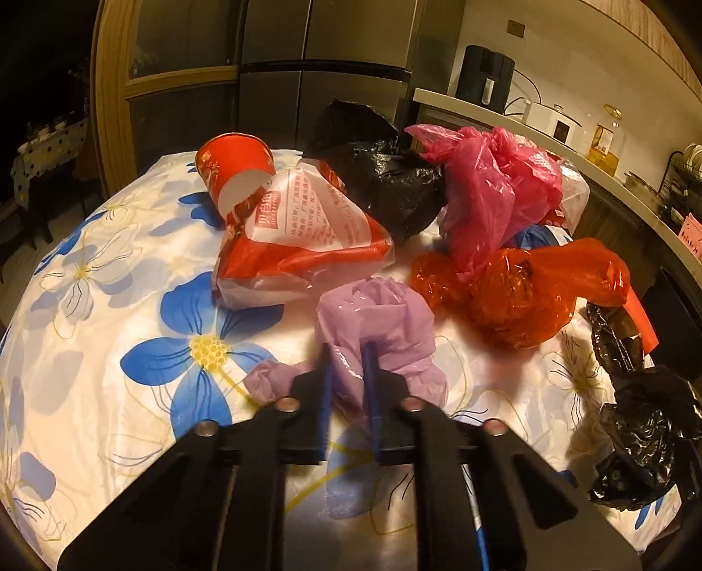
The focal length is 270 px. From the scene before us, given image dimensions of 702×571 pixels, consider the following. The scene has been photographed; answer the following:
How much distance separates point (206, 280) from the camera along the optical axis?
0.494 feet

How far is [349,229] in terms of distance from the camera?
133mm

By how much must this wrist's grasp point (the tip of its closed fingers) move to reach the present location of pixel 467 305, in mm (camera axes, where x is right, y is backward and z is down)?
(72, -23, -24)

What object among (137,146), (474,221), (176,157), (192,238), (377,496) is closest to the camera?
(377,496)

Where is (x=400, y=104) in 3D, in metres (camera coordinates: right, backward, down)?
(0.151, -0.663, -0.542)

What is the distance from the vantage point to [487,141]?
12.5 cm

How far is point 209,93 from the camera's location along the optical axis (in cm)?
80.0

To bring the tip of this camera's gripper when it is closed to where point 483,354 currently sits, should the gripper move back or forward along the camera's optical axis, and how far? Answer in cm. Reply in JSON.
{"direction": "forward", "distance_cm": 2.1}

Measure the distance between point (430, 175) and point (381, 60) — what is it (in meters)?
0.72

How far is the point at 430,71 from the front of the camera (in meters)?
0.73

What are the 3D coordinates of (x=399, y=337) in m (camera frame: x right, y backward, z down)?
(0.021, -0.110, 0.021)

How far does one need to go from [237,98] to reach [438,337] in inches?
48.09

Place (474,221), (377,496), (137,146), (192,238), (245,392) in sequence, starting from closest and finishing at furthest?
1. (377,496)
2. (245,392)
3. (474,221)
4. (192,238)
5. (137,146)

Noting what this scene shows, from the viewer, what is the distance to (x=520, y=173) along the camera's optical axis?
4.72 inches

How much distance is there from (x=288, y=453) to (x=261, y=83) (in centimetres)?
113.6

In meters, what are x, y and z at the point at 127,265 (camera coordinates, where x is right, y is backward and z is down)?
(-0.155, -0.143, -0.015)

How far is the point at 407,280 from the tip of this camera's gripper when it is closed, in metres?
0.08

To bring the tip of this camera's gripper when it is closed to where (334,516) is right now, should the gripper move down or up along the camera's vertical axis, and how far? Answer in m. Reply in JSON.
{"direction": "down", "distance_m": 0.052}

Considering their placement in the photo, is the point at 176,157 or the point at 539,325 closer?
the point at 539,325

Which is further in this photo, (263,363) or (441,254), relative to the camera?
(441,254)

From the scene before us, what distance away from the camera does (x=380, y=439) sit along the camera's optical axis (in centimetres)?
6.6

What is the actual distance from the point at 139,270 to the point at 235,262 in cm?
10.4

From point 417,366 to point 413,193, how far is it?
107 mm

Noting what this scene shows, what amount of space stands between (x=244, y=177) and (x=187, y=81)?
1009 millimetres

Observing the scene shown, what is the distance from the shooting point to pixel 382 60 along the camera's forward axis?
57.5 cm

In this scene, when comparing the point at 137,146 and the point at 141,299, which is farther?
the point at 137,146

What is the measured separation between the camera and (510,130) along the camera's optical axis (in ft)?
2.03
